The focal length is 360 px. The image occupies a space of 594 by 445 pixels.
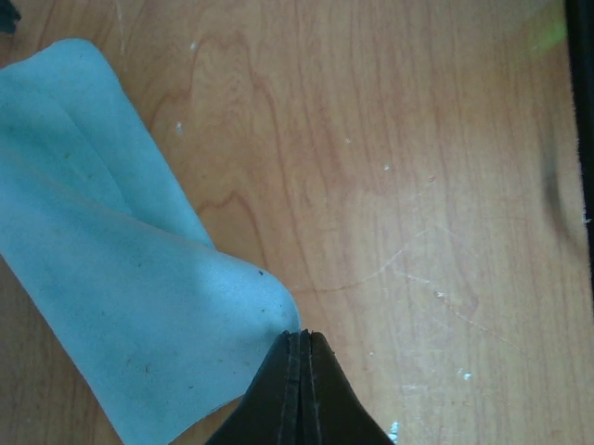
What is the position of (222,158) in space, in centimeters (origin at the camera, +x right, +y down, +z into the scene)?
(-2.6, -2.4, 13.1)

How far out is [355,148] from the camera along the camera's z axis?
13.5cm

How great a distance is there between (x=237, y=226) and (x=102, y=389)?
0.069 meters

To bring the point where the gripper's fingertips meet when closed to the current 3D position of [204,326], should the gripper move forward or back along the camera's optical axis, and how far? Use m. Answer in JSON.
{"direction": "forward", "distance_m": 0.022}

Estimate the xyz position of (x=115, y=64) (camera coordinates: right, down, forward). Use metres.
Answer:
(-0.065, -0.058, 0.132)

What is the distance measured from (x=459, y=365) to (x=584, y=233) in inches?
2.79

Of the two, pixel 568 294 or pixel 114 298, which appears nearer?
pixel 114 298

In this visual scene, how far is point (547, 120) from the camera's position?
0.463ft

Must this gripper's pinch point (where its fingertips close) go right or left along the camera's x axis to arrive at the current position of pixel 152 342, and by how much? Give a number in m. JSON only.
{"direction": "left", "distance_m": 0.047}

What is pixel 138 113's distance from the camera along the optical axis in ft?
0.428

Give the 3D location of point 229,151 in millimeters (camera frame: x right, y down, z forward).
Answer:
(-23, -26, 131)

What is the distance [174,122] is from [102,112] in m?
0.025

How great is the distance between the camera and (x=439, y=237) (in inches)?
5.27

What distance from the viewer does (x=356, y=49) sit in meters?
0.138

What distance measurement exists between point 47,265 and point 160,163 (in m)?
0.048

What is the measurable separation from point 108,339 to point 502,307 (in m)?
0.138

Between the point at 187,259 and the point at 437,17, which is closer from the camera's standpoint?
the point at 187,259

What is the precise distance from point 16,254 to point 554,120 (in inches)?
7.81

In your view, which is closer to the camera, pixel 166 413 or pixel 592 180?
pixel 166 413

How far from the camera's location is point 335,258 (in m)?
0.131

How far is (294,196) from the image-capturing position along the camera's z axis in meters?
0.132

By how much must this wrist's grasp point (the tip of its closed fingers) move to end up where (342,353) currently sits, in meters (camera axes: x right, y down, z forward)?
(0.016, 0.011, 0.033)

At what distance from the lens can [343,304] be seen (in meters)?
0.129

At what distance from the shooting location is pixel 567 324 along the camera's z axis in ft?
0.440

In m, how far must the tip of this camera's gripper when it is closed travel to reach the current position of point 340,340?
0.037
